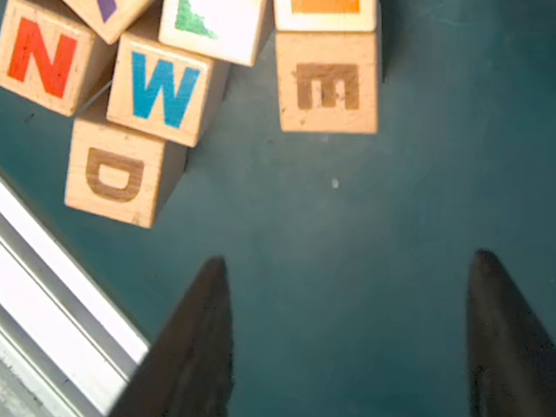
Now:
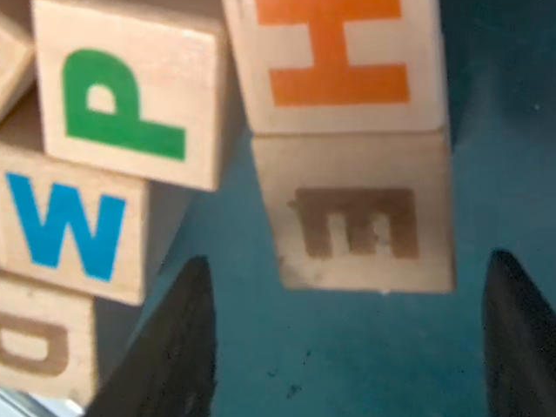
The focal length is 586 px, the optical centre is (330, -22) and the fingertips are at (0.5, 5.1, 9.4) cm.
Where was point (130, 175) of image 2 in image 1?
[205, 55]
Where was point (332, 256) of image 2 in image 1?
[312, 108]
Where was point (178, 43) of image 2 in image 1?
out of view
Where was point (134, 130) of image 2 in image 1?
[212, 27]
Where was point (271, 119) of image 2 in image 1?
[288, 21]
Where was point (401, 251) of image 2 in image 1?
[349, 104]
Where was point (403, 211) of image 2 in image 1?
[352, 79]
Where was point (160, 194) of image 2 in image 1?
[219, 69]
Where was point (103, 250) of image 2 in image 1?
[179, 106]
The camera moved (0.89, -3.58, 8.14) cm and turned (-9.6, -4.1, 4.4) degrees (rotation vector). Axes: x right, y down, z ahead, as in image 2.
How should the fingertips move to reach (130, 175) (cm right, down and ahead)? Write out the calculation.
In image 1: (205, 55)
Lens distortion: small
With the camera's turn undone = (205, 55) rotated by (9.6, 4.1, -4.4) degrees = (252, -36)
Shift in y = -36 - 175 = -211 px
Pixels from centre = -36 - (-22) = -14 px
Depth = (focal length * move down - pixels from centre * move ahead) / shift = (586 * (-3.58) - (-14) * 8.14) / (-211) = (-2097.88 - (-113.96)) / (-211) = -1983.92 / (-211) = 9.4 cm
Right of the camera ~ -3.2 cm
Down from the camera ~ 3.0 cm
From the fingertips = (right, down, depth) - fingertips = (-3.2, 3.0, 9.4) - (0.5, 5.1, 9.4) = (-3.7, -2.1, 0.0) cm
Would the fingertips close on that exact spot? no
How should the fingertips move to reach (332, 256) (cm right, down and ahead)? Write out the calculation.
In image 1: (312, 108)
Lens distortion: small
With the camera's turn undone = (312, 108) rotated by (9.6, 4.1, -4.4) degrees = (360, 7)
Shift in y = 7 - 256 = -249 px
Pixels from centre = 7 - (-22) = 29 px
Depth = (focal length * move down - pixels from centre * move ahead) / shift = (586 * (-3.58) - 29 * 8.14) / (-249) = (-2097.88 - 236.06) / (-249) = -2333.94 / (-249) = 9.4 cm
Right of the camera ~ 0.0 cm
Down from the camera ~ 4.2 cm
From the fingertips = (right, down, depth) - fingertips = (0.0, 4.2, 9.4) - (0.5, 5.1, 9.4) = (-0.5, -0.9, 0.0) cm
Would the fingertips close on that exact spot? yes
